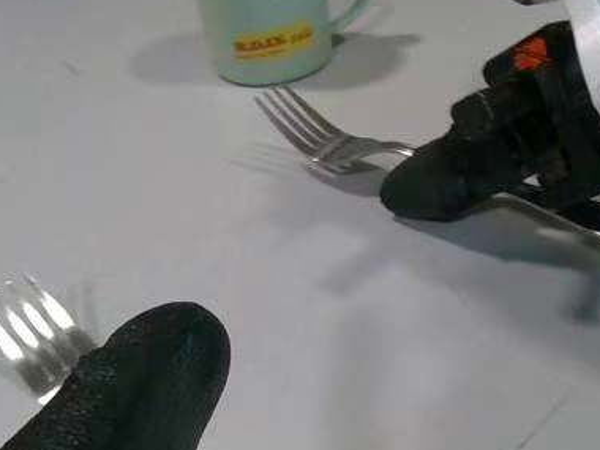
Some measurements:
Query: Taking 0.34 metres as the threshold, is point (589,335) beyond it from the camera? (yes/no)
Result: no
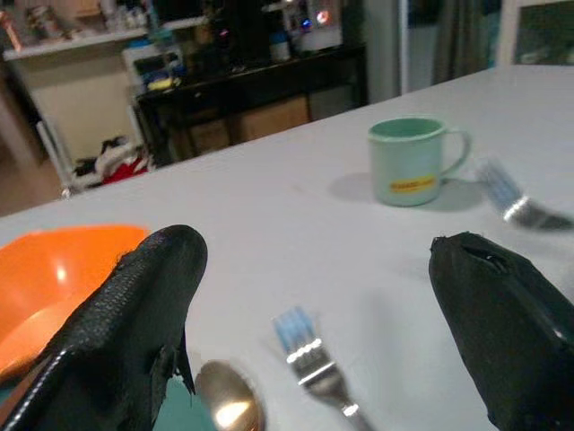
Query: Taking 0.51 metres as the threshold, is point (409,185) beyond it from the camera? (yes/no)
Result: no
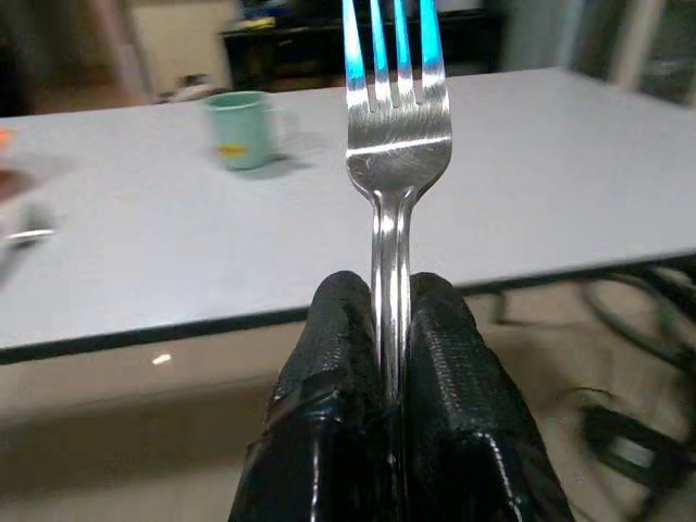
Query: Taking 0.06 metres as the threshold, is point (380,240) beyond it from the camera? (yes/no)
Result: yes
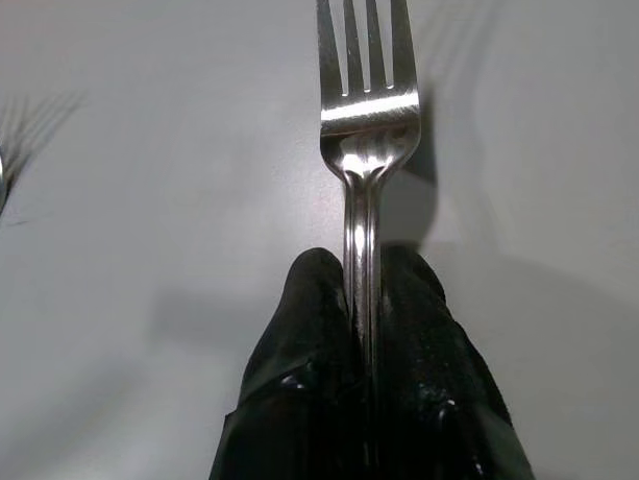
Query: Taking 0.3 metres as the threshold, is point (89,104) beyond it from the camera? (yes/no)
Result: no
